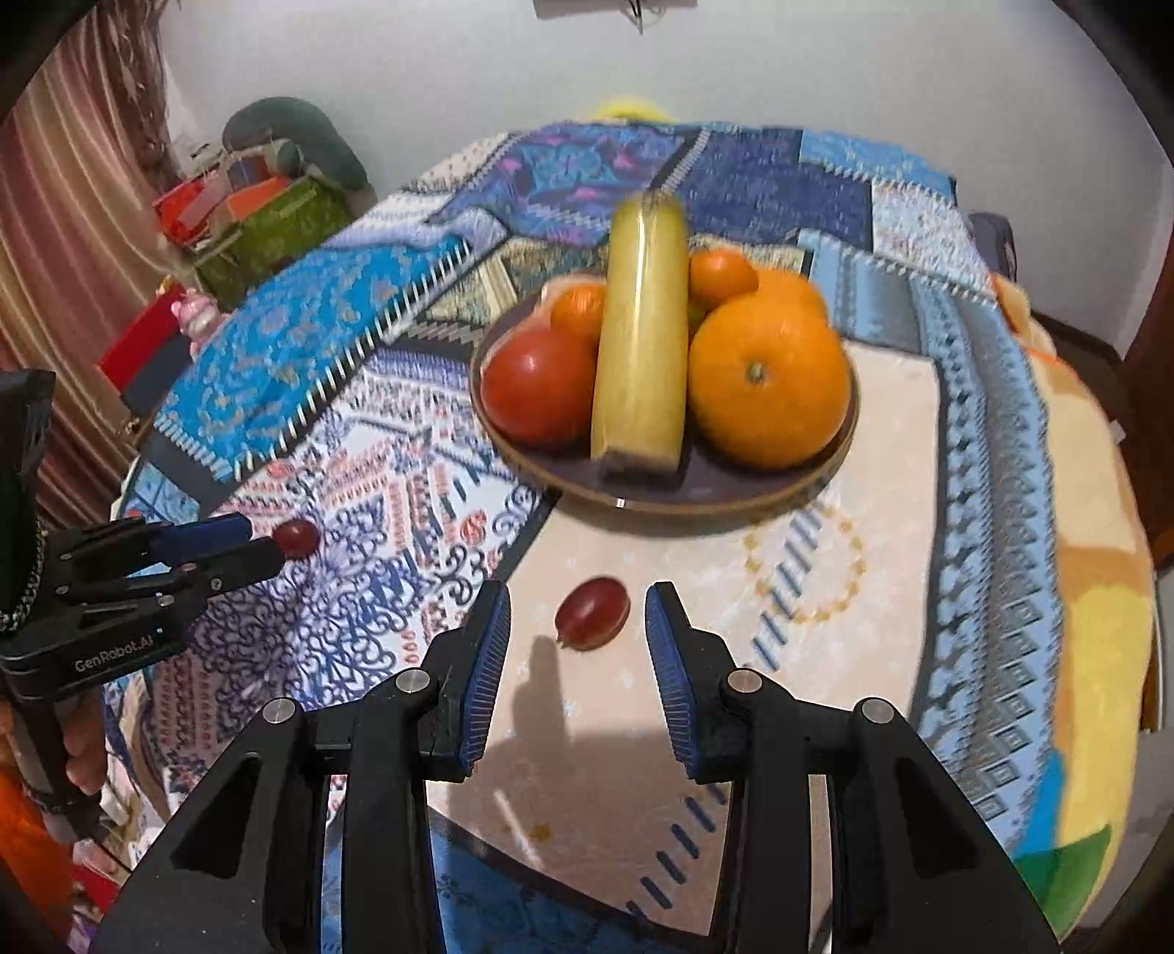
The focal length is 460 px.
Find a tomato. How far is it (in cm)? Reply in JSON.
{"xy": [540, 379], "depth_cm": 16.3}
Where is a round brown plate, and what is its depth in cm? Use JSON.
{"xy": [706, 481], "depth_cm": 17.0}
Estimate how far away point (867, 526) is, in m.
0.159
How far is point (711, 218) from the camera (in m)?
0.332
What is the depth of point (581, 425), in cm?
17.2
